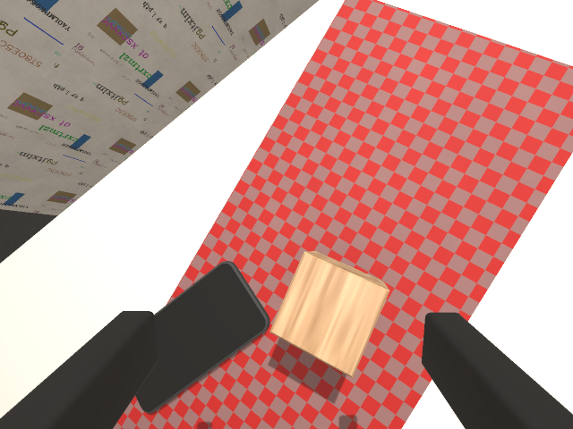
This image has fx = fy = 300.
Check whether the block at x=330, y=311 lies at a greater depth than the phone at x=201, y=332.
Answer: no
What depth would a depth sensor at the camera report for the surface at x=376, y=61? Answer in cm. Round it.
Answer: 27cm
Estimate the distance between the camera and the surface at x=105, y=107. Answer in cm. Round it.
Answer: 57cm
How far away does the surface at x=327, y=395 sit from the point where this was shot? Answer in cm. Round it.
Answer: 25cm
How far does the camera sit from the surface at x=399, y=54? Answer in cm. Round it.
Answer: 27cm
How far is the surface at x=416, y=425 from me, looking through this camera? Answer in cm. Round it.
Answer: 23cm
